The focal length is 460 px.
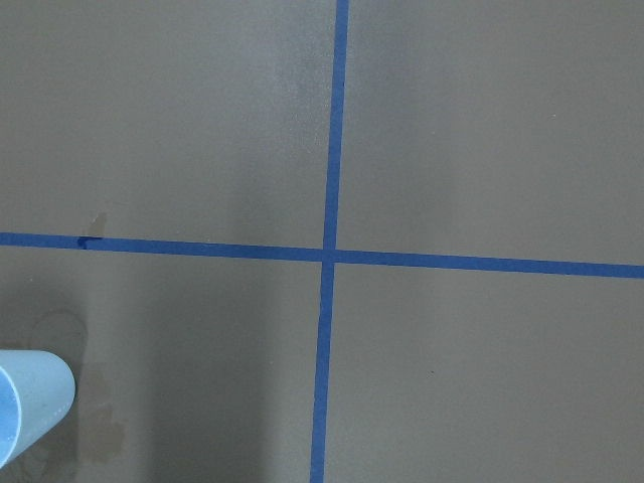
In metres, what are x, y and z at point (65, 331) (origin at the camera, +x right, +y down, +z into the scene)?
(-0.193, 0.069, 0.349)

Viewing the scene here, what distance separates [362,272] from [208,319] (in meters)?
0.122

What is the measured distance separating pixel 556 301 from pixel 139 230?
12.87 inches

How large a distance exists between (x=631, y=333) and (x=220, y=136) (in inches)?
13.95

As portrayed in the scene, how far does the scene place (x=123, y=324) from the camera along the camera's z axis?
350mm

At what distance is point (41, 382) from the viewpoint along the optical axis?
0.301 metres

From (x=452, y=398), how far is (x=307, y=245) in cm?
16.0

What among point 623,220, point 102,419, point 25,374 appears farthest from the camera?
point 623,220

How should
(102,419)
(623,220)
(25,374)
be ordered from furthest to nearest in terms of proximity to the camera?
1. (623,220)
2. (102,419)
3. (25,374)

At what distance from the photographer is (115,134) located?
14.33 inches

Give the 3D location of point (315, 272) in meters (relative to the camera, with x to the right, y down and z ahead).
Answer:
(-0.005, 0.025, 0.357)

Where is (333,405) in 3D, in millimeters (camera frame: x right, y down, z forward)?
(9, 124, 347)

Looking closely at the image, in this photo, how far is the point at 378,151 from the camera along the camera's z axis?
368mm

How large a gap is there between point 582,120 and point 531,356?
0.194 meters

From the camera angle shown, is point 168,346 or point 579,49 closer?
point 168,346

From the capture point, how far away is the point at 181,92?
0.369 meters

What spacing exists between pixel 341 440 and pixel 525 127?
283mm

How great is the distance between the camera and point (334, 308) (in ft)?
1.164

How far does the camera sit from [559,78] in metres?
0.377

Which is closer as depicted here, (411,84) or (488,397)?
(488,397)

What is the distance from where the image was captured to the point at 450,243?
1.187ft

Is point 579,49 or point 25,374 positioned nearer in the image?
point 25,374

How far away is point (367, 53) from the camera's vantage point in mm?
376
